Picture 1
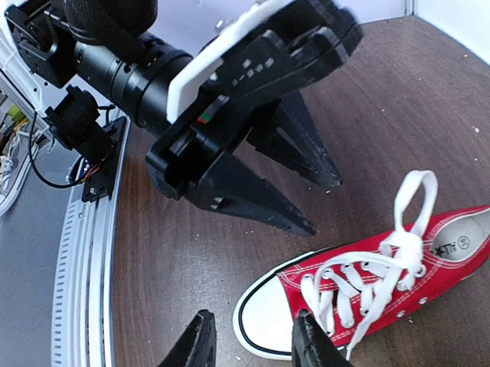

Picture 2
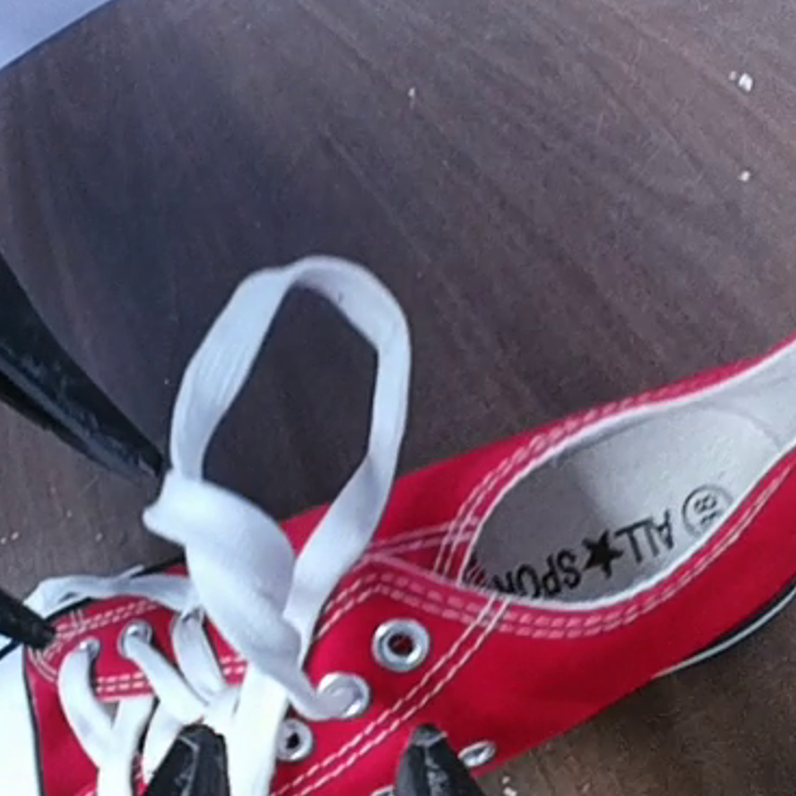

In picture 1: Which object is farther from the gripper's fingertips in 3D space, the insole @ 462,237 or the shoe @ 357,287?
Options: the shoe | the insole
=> the insole
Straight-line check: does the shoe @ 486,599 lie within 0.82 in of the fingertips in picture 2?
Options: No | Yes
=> No
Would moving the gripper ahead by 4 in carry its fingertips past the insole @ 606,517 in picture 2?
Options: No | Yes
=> Yes
